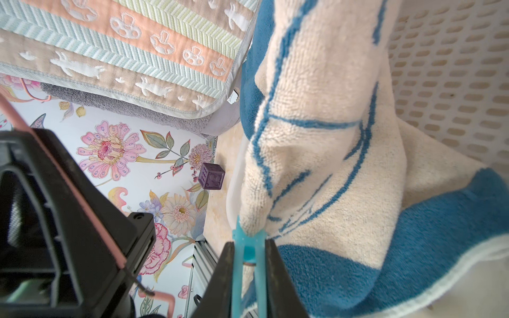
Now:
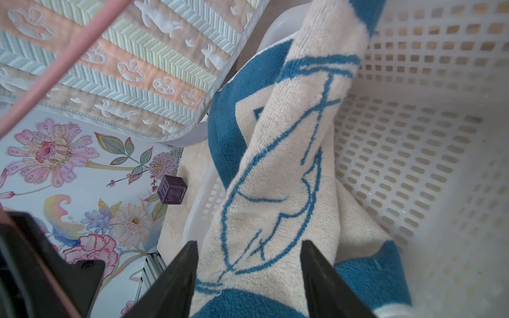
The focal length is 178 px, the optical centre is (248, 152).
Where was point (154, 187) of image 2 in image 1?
[195, 177]
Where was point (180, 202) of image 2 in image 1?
[219, 187]
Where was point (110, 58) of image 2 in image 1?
[143, 32]
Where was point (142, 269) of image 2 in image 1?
[192, 255]
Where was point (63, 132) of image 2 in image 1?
[115, 131]
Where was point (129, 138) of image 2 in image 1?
[168, 132]
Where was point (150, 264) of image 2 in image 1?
[199, 251]
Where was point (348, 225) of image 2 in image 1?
[418, 163]
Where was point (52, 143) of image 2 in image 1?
[109, 142]
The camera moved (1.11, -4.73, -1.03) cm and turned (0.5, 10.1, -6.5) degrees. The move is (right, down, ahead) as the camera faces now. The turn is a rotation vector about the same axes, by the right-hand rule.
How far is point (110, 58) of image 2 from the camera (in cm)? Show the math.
Match in image 1: (143, 32)
Lens distortion: small, but non-square pixels can throw off triangulation
Estimated depth ≈ 18.9 cm
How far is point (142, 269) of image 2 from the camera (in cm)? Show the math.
Match in image 1: (192, 255)
Lens distortion: small, but non-square pixels can throw off triangulation
Estimated depth ≈ 60.9 cm
